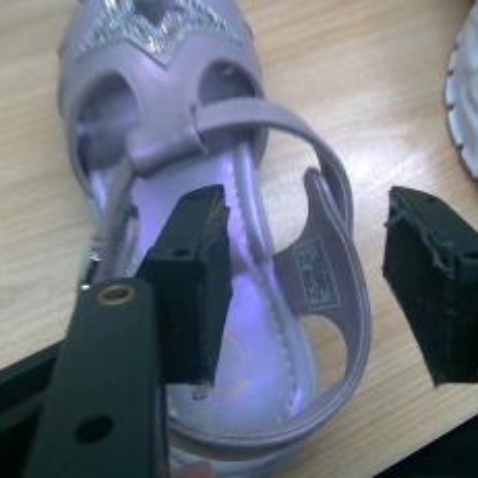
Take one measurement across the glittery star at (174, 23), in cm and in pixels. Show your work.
Actual size ~ 3.9 cm
Edges: (96, 23), (226, 23)
Apparent size = 226 - 96 = 130 px
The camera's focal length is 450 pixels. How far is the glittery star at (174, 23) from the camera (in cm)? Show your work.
Distance = focal length * actual size / apparent size = 450 * 3.9 / 130 = 13.5 cm
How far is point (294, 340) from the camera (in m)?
0.14
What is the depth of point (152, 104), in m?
0.11
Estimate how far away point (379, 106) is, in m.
0.19
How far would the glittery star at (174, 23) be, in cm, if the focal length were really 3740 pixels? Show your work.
Distance = focal length * actual size / apparent size = 3740 * 3.9 / 130 = 112.2 cm
